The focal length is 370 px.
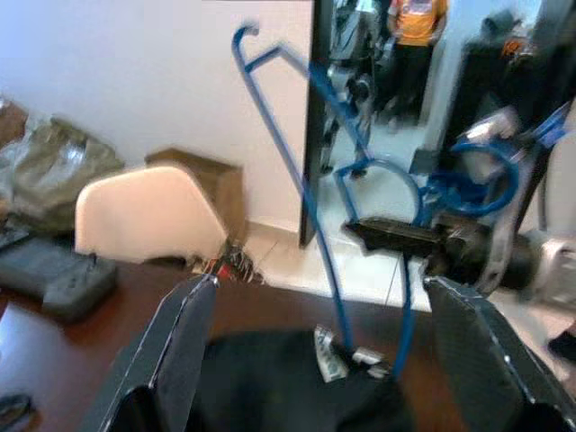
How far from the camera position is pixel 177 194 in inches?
30.30

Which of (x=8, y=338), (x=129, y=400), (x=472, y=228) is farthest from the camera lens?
(x=8, y=338)

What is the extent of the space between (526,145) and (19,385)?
1.579 feet

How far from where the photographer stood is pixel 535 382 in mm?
68

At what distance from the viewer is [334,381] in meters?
0.303

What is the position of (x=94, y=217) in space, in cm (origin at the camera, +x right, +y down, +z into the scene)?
(-36.4, 0.5, 67.2)

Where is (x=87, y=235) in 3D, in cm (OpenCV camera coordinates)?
(-37.4, 3.8, 66.5)

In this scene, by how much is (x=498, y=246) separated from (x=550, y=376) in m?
0.229

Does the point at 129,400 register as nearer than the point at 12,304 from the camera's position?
Yes

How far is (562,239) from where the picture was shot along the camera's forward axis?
29.7 cm

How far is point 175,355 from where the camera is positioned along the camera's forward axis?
78 millimetres

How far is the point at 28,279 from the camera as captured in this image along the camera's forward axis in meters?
0.422

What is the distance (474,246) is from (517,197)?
4.5cm

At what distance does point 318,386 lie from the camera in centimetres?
29.9

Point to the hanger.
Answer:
[272,124]

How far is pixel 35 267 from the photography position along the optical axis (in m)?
0.430

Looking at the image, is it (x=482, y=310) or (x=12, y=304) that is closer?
(x=482, y=310)

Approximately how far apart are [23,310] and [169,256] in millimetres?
357
